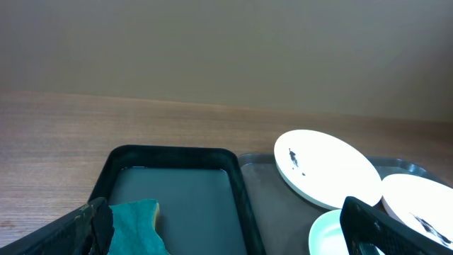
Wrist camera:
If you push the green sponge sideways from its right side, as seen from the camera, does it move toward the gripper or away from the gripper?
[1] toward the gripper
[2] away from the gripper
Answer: [2]
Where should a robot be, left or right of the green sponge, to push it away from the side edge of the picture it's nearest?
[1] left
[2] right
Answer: [1]
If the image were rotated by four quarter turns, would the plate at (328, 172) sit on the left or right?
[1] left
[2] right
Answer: [2]
